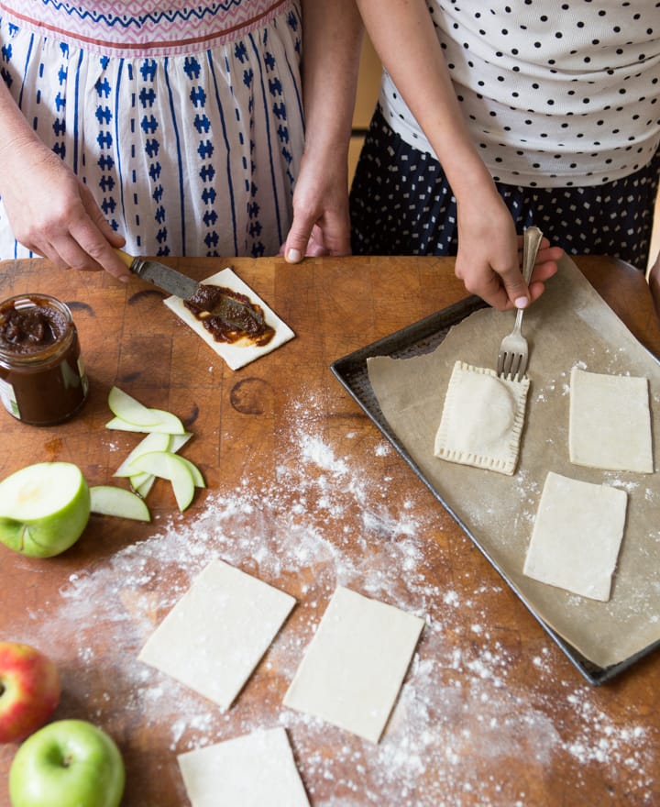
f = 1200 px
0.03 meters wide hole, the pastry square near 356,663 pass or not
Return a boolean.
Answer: false
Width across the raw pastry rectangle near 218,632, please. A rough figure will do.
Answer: 8 centimeters
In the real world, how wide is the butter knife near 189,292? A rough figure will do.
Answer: 2 centimeters
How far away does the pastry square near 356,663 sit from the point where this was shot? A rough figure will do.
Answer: 92 centimeters
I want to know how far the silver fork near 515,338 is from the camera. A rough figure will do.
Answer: 110 centimeters
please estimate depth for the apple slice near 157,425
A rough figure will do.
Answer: 103 centimeters
